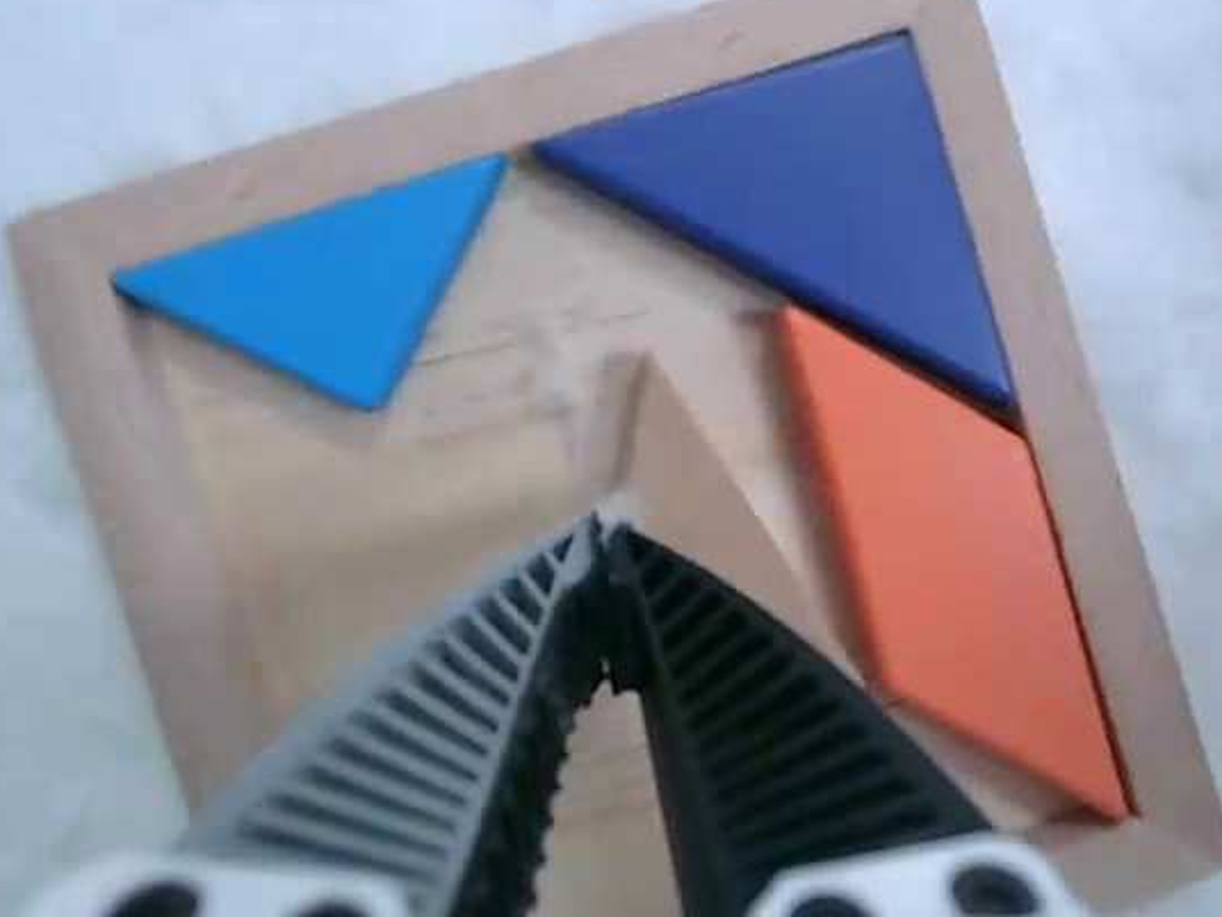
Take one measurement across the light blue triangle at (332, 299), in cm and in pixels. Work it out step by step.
Actual size ≈ 2.4 cm
Opposite edges: (306, 212), (365, 406)
Apparent size = √((365 - 306)² + (406 - 212)²) = 203 px
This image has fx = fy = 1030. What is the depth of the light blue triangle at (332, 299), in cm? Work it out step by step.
Distance = focal length × actual size / apparent size = 1030 × 2.4 / 203 = 12.2 cm
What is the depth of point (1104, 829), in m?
0.128
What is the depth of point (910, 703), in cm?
12.7
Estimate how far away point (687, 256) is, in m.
0.131
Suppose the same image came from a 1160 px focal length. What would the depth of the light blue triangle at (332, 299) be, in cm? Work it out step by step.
Distance = focal length × actual size / apparent size = 1160 × 2.4 / 203 = 13.7 cm
